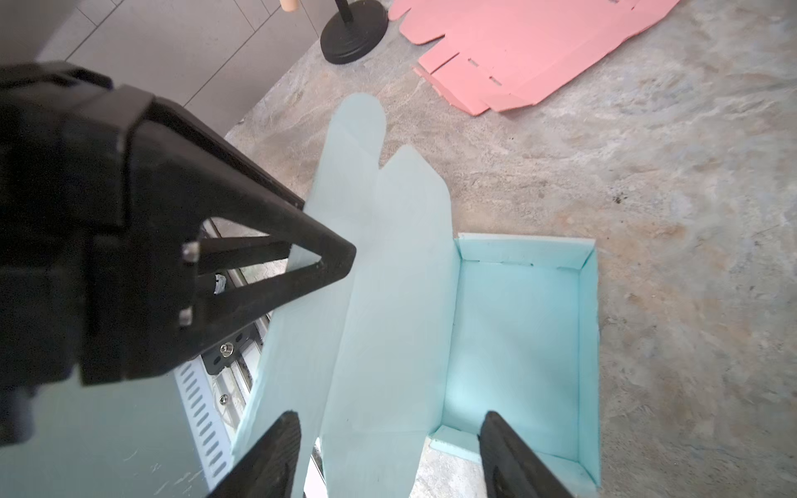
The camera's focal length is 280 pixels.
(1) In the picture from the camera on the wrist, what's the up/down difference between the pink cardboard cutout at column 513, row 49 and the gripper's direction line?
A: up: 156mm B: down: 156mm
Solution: A
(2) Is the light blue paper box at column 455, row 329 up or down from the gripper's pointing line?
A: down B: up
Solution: A
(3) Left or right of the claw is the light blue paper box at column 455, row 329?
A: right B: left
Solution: A
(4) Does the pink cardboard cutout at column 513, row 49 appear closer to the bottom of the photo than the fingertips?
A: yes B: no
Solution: B
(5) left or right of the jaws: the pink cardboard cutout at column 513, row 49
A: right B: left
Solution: A
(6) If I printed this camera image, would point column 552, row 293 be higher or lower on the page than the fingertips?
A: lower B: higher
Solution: B
